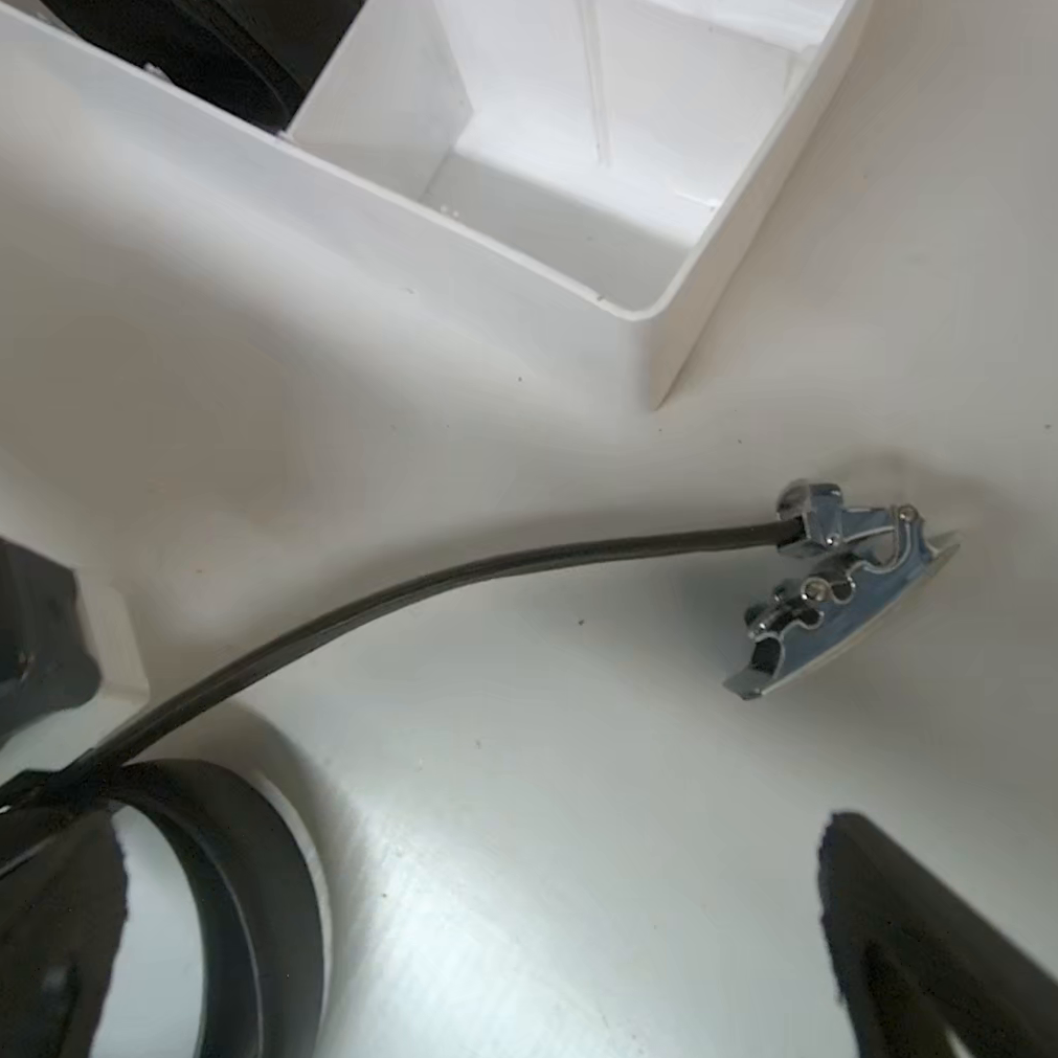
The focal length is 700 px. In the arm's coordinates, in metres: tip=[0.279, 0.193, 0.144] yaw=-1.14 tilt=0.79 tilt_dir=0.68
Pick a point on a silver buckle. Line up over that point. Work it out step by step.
Silver buckle: at (835, 591)
Spot straight below the gripper: (562, 765)
Error right in the image: about 0.085 m
Error up in the image: about 0.049 m
Image right, in the arm's axes = (cos(yaw), sin(yaw)) = (cos(-1.14), sin(-1.14)) = (0.418, -0.909)
Image up, in the arm's axes = (-sin(yaw), cos(yaw)) = (0.909, 0.418)
Move = error right * image right + error up * image up = 0.085 * (0.418, -0.909) + 0.049 * (0.909, 0.418) = (0.080, -0.057) m
New position = tip + move = (0.279, 0.193) + (0.080, -0.057) = (0.359, 0.136) m
Distance to move = sqrt(0.080^2 + (-0.057)^2) = 0.098 m
Lined up before the move (within 0.02 m)? 0.098 >= 0.02, so no
